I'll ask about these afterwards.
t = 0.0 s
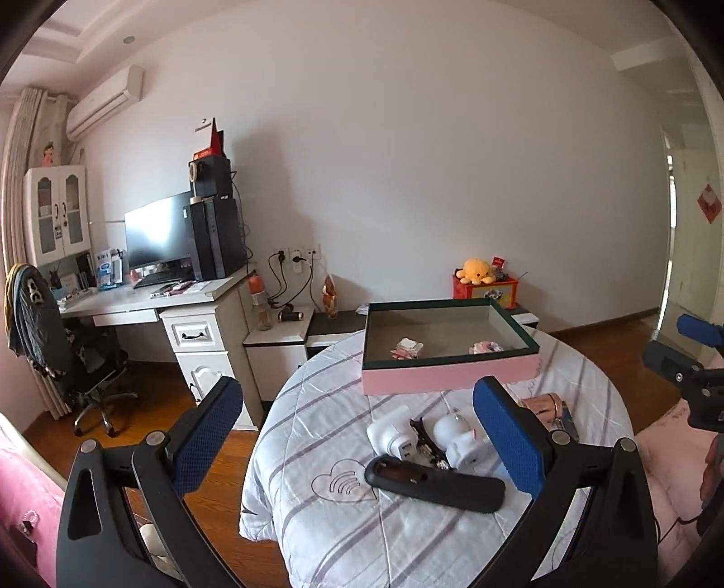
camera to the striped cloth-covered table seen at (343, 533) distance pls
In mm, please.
Somewhere near 191 mm.
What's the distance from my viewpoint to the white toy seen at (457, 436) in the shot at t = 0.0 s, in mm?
It's about 256 mm away.
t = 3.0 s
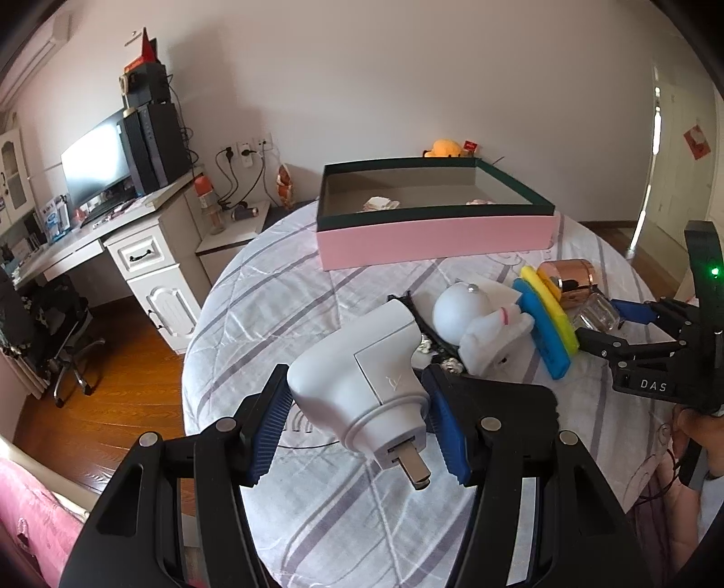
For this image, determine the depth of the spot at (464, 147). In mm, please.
It's about 1268 mm away.
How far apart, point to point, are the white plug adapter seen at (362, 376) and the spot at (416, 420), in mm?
Roughly 24 mm in a straight line.
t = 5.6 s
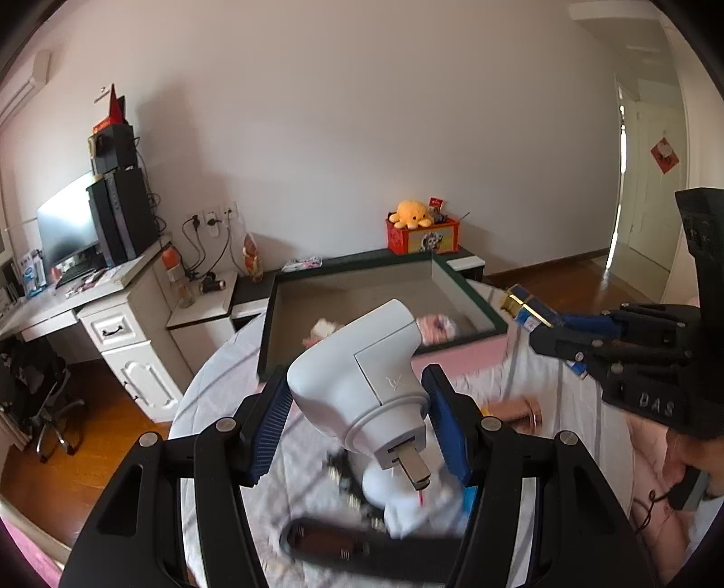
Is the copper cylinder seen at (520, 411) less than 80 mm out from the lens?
no
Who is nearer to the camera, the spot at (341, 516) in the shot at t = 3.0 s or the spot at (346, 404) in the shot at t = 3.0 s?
The spot at (346, 404) in the shot at t = 3.0 s, I think.
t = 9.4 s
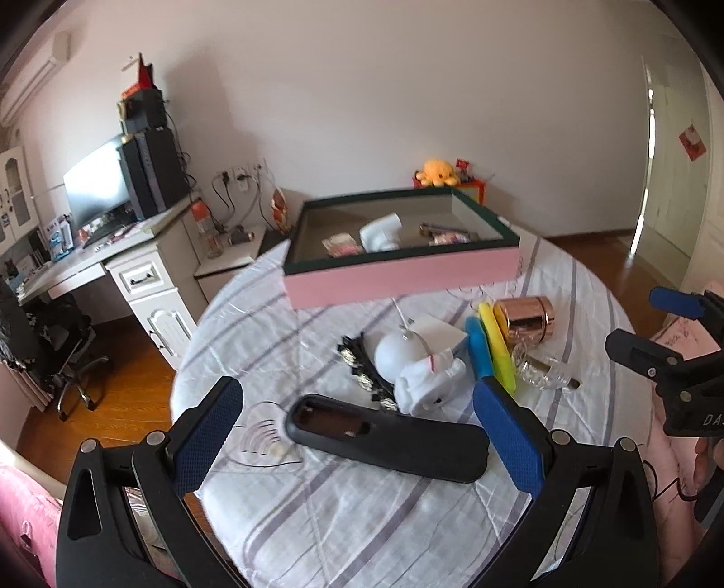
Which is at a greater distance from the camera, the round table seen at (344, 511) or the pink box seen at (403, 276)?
Farther: the pink box
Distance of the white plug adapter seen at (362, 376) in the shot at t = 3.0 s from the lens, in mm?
93 mm or so.
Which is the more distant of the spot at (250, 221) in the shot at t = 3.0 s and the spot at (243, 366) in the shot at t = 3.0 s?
The spot at (250, 221) in the shot at t = 3.0 s is further away.
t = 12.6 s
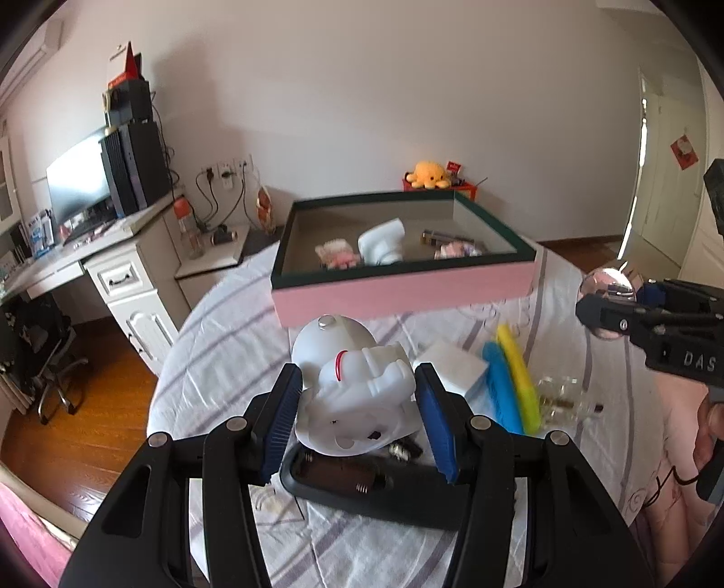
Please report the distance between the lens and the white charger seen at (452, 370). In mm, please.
Roughly 195 mm from the viewpoint.
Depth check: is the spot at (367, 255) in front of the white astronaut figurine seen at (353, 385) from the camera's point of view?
no
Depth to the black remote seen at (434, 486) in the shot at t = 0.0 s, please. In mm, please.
Roughly 223 mm.
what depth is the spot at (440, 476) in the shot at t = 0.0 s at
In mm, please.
About 234 mm.
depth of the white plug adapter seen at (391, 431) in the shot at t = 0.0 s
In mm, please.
I'd say 271 mm.
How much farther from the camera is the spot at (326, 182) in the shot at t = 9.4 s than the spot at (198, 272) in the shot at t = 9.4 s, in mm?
About 229 mm.
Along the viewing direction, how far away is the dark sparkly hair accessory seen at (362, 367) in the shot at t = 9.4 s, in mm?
Around 230 mm.
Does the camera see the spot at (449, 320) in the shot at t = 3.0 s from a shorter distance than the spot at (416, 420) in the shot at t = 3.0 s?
no
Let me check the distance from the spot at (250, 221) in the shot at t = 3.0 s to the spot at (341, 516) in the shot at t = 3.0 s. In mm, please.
About 1201 mm.
